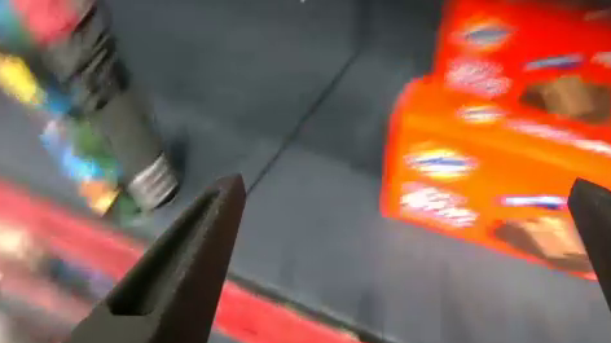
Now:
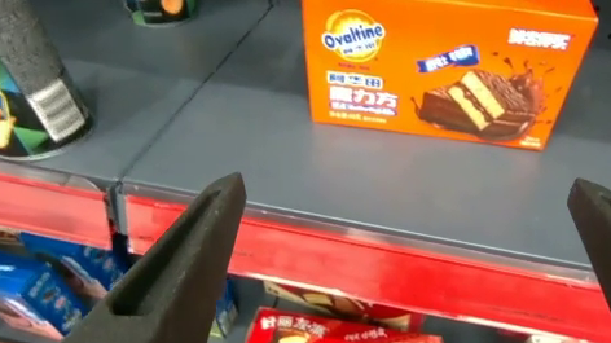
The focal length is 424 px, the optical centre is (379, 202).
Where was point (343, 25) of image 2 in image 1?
[428, 151]
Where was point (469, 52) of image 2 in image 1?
[554, 200]
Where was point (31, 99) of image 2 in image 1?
[136, 177]
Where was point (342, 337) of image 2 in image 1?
out of view
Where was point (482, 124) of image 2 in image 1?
[553, 255]
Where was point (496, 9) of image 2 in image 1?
[592, 174]
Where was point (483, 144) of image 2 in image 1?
[550, 267]
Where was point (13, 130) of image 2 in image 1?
[117, 198]
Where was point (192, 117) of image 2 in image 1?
[271, 189]
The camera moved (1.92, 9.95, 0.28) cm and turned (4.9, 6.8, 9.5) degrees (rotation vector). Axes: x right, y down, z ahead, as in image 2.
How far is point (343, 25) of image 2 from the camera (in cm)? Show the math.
In image 1: (428, 151)
Lens distortion: small
Without the rotation = (428, 151) rotated by (-4.9, -6.8, -9.5) degrees = (372, 184)
Shift in y = 184 - 25 = 159 px
Pixels from centre = 184 - 202 = -18 px
Depth = (focal length * move down - pixels from centre * move ahead) / shift = (424 * 9.95 - (-18) * 0.28) / 159 = (4218.8 - (-5.04)) / 159 = 4223.84 / 159 = 26.6 cm
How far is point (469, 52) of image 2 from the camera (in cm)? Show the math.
In image 1: (554, 200)
Lens distortion: small
Without the rotation = (554, 200) rotated by (-4.9, -6.8, -9.5) degrees = (498, 212)
Shift in y = 212 - 52 = 160 px
Pixels from centre = 212 - 202 = 10 px
Depth = (focal length * move down - pixels from centre * move ahead) / shift = (424 * 9.95 - 10 * 0.28) / 160 = (4218.8 - 2.8) / 160 = 4216 / 160 = 26.4 cm
